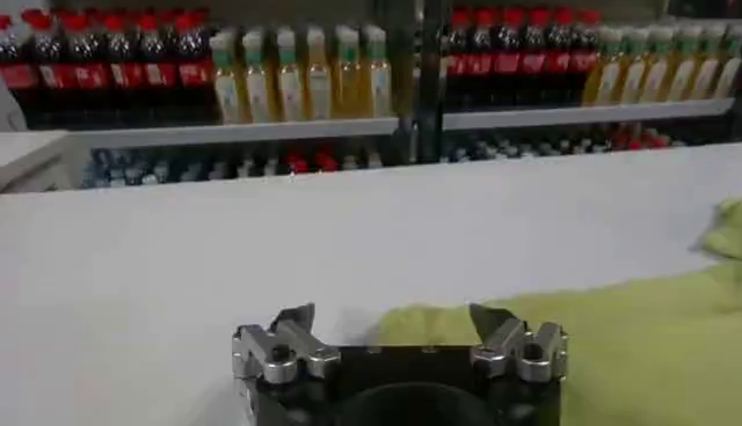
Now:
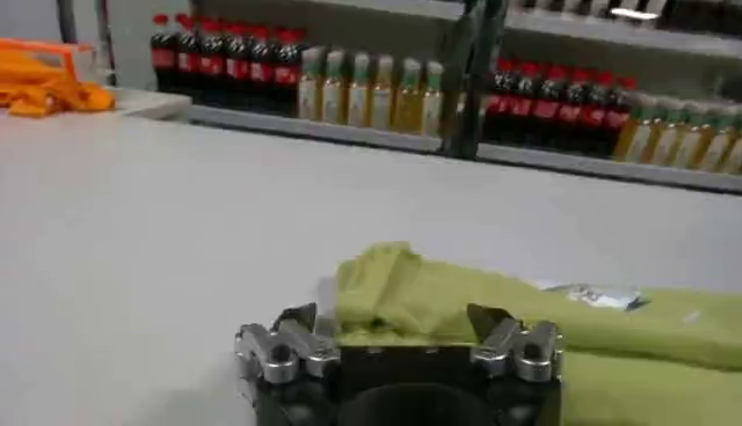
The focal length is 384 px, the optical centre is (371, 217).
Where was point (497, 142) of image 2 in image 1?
[462, 109]
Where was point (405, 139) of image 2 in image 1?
[357, 125]
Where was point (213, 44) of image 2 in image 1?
[86, 47]
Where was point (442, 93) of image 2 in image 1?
[389, 62]
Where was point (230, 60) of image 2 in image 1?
[115, 66]
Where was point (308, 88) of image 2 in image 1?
[227, 84]
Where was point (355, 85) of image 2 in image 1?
[284, 70]
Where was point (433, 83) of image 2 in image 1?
[377, 53]
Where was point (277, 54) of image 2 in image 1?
[177, 48]
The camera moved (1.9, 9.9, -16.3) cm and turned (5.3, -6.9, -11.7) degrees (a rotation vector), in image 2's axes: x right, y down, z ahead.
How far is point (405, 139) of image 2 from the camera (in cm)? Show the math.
In image 1: (357, 125)
Lens distortion: small
Corrected for the turn = (357, 125) rotated by (-5.3, 6.9, 11.7) degrees = (418, 165)
Shift in y = 165 - 139 = 26 px
Pixels from centre = 165 - 217 = -52 px
Depth = (focal length * move down - pixels from centre * move ahead) / shift = (384 * 9.9 - (-52) * (-16.3)) / 26 = (3801.6 - 847.6) / 26 = 2954 / 26 = 113.6 cm
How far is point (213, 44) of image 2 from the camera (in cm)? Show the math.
In image 1: (86, 47)
Lens distortion: small
Corrected for the turn = (86, 47) rotated by (-5.3, 6.9, 11.7) degrees = (193, 54)
Shift in x = 193 - 213 = -20 px
Pixels from centre = 193 - 371 = -178 px
Depth = (focal length * move right - pixels from centre * move ahead) / shift = (384 * 1.9 - (-178) * (-16.3)) / (-20) = (729.6 - 2901.4) / (-20) = -2171.8 / (-20) = 108.6 cm
